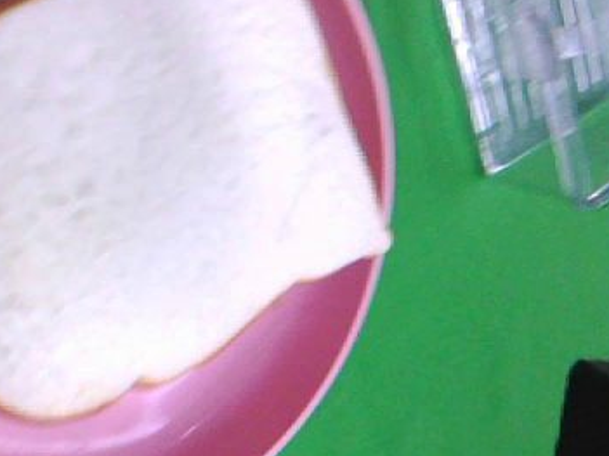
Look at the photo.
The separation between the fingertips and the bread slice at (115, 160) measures 0.112 m.
